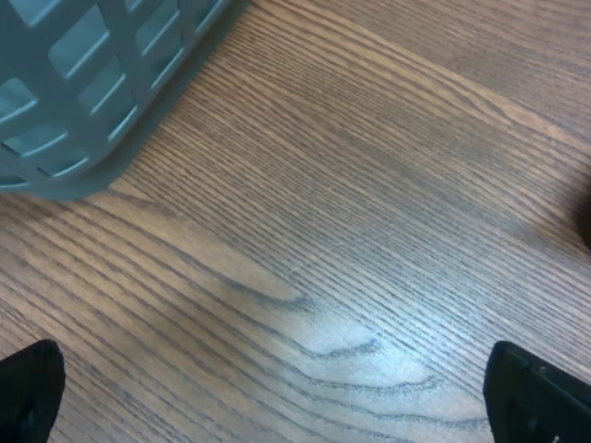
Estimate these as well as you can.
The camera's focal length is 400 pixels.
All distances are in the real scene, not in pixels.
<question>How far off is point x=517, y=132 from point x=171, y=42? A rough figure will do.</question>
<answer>roughly 191 millimetres</answer>
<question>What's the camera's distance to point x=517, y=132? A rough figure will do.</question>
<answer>roughly 233 millimetres</answer>
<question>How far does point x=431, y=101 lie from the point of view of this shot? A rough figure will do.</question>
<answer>roughly 236 millimetres</answer>
